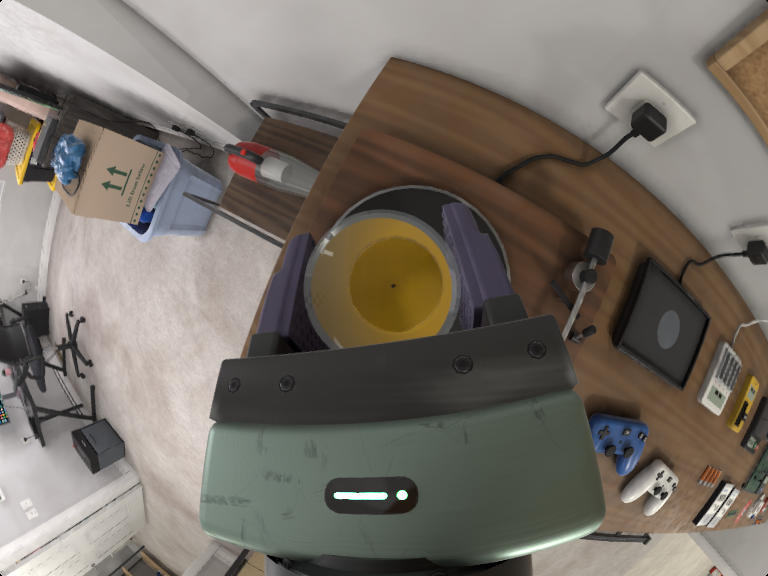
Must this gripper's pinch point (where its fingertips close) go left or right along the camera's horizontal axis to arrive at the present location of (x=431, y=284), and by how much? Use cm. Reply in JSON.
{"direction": "right", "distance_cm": 2.4}

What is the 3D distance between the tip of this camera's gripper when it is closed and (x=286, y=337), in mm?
62

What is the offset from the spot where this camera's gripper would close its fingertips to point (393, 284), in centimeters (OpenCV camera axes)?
(0.5, 1.6, 0.9)

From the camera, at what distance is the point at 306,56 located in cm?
41.2

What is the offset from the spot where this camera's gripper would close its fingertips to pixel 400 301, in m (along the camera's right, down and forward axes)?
(0.009, 0.024, 0.017)

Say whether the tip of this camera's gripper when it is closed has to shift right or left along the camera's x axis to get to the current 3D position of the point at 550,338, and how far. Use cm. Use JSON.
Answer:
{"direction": "right", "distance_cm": 3.9}

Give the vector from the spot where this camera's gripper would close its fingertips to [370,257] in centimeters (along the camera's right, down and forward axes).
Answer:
(-0.7, 0.2, 1.8)

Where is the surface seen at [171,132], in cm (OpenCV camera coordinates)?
(-131.0, -95.9, 125.5)

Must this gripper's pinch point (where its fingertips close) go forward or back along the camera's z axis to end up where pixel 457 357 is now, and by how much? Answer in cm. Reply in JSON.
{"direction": "back", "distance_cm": 6.8}

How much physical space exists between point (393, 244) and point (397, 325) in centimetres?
4.2

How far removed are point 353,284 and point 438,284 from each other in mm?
44

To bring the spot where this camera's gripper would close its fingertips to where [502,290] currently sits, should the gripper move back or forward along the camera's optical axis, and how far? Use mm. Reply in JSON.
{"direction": "back", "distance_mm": 52}

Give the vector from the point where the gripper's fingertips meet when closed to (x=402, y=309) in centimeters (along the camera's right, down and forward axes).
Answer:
(1.0, 2.8, 1.7)

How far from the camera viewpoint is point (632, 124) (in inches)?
7.51

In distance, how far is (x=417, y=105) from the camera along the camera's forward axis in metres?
0.340

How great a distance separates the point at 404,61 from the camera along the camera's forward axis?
0.339 metres

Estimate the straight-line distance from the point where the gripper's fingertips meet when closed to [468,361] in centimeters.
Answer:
7.9

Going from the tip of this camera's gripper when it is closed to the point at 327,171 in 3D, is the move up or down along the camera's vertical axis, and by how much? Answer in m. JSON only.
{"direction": "up", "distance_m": 0.139}

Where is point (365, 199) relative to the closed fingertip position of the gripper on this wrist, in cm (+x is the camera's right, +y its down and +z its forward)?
(-1.9, -7.3, 15.4)
